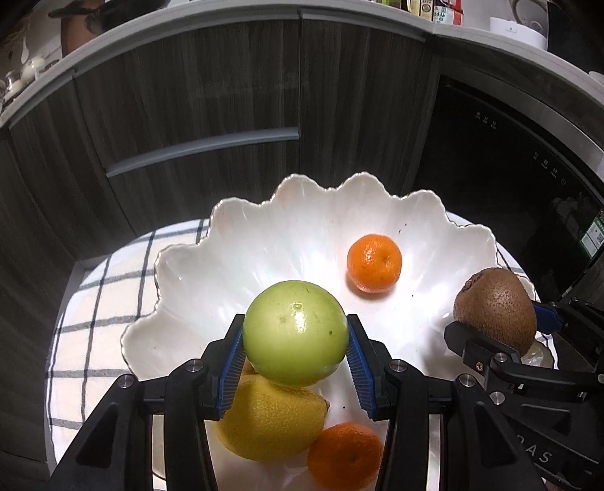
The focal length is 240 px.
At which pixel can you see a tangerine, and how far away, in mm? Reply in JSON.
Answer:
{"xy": [374, 263], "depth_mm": 177}

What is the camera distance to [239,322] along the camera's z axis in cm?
10.4

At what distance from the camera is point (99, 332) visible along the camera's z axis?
0.545 feet

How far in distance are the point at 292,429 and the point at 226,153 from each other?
0.654 m

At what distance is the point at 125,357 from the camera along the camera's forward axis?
0.097m

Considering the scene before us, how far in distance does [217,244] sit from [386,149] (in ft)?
2.295

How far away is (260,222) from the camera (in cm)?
19.6

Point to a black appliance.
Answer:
[507, 156]

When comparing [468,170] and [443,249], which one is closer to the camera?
[443,249]

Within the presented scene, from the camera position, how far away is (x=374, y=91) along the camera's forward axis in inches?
21.81

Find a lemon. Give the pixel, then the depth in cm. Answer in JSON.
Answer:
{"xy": [273, 420], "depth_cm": 9.3}

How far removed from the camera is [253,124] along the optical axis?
22.67 inches

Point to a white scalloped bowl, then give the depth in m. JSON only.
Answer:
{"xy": [259, 243], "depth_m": 0.196}

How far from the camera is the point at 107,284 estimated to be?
8.06 inches

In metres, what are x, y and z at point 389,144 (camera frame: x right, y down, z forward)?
(0.279, -0.325, 0.692)

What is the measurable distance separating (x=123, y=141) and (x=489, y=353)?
0.786 meters

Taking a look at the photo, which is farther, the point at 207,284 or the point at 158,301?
the point at 207,284

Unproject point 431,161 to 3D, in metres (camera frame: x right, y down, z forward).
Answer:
(0.408, -0.270, 0.654)

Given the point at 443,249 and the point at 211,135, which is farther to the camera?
the point at 211,135

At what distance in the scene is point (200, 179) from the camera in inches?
25.43

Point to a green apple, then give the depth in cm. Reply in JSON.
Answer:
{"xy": [295, 338], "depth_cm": 8.2}

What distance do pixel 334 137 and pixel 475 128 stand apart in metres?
0.399
